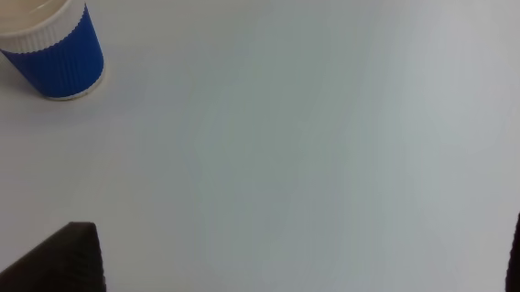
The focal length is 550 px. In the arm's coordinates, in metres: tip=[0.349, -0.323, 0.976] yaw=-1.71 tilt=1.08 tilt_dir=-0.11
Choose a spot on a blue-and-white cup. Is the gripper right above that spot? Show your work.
Blue-and-white cup: at (46, 23)
Going straight down, the gripper lands: below the image
Offset right in the image ≈ -0.175 m
Offset up in the image ≈ 0.242 m
Image right, in the arm's axes = (cos(yaw), sin(yaw)) = (cos(-1.71), sin(-1.71)) = (-0.139, -0.990)
Image up, in the arm's axes = (-sin(yaw), cos(yaw)) = (0.990, -0.139)
Move = offset right * image right + offset up * image up = -0.175 * (-0.139, -0.990) + 0.242 * (0.990, -0.139) = (0.264, 0.140) m
Target = tip + move = (0.349, -0.323) + (0.264, 0.140) = (0.613, -0.183) m
Distance to move = sqrt(0.264^2 + 0.140^2) = 0.299 m
Lined up (within 0.02 m)? 0.299 >= 0.02, so no
